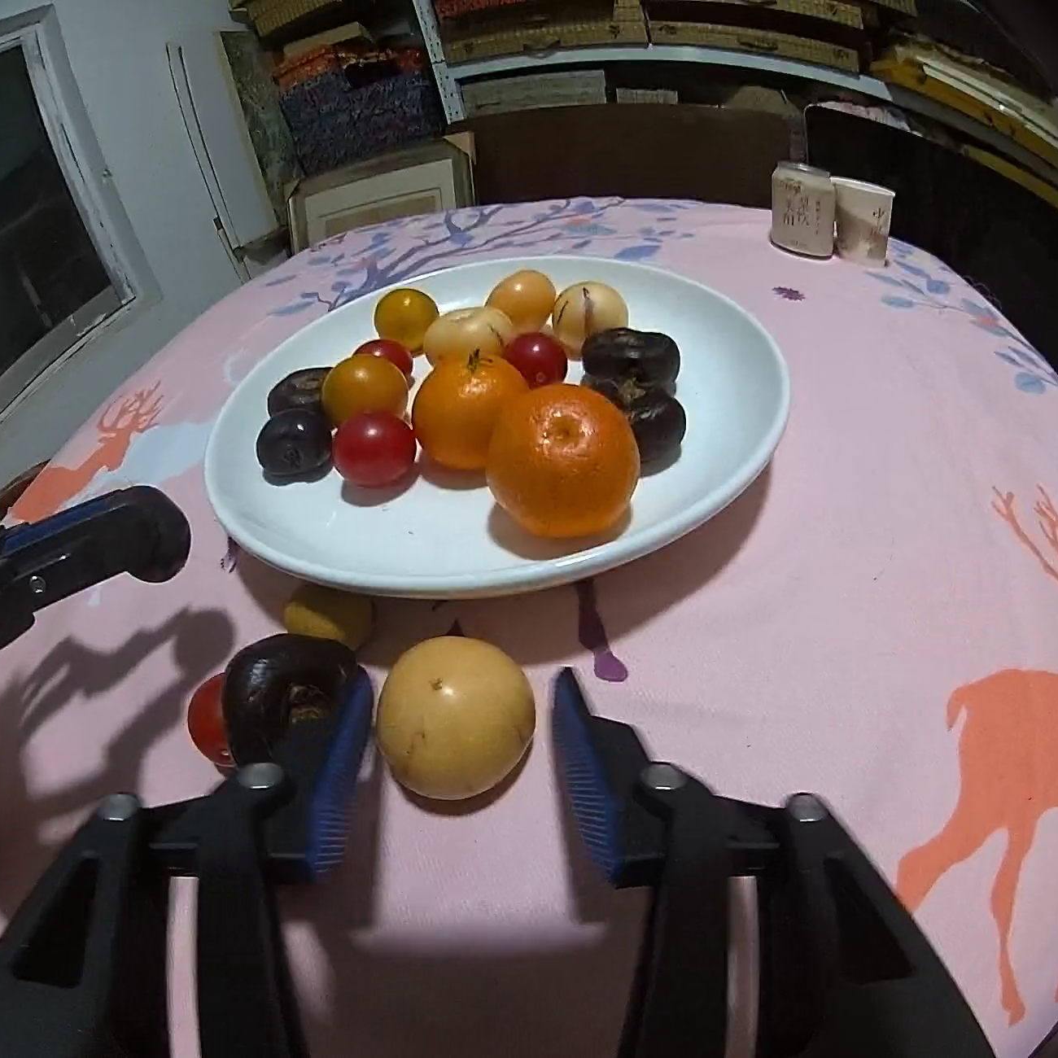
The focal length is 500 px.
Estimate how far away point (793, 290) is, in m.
0.276
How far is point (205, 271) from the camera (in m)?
1.182
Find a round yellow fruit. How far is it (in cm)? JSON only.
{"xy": [454, 717], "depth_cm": 10.4}
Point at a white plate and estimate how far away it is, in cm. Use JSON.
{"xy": [721, 487], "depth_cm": 12.1}
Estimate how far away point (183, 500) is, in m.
0.243
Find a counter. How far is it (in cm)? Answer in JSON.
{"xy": [868, 505], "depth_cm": 14.9}
